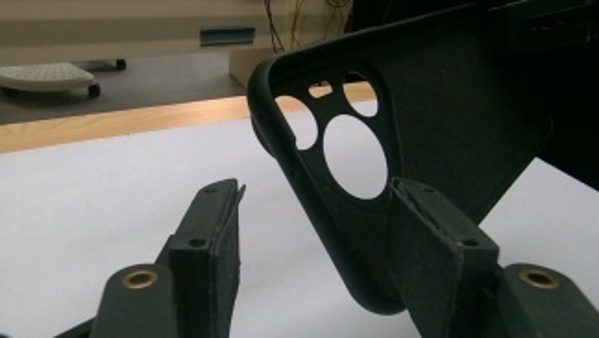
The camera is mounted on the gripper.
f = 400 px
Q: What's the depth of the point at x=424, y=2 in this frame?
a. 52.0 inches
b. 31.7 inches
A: a
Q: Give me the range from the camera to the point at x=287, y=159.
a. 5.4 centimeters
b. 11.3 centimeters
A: b
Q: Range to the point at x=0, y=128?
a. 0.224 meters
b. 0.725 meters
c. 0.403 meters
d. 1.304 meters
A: c
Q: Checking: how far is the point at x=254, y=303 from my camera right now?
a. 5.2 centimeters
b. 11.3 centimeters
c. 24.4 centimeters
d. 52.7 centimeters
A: c
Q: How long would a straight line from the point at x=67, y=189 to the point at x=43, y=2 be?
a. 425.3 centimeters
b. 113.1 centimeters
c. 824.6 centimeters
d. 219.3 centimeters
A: b
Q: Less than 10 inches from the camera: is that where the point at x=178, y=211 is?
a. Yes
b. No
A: b
